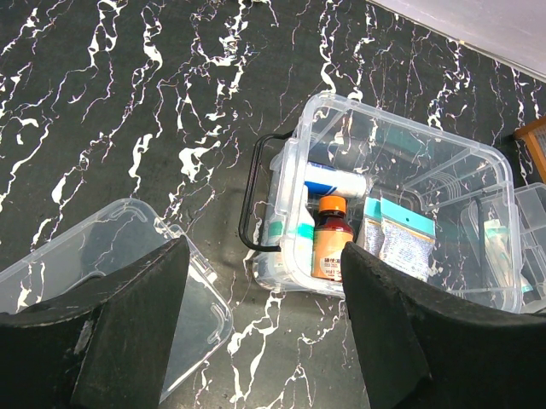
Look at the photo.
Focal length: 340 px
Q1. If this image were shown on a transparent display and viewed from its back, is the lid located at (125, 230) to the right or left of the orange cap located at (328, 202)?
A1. Right.

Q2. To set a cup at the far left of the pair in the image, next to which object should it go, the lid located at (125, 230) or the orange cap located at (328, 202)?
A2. The lid.

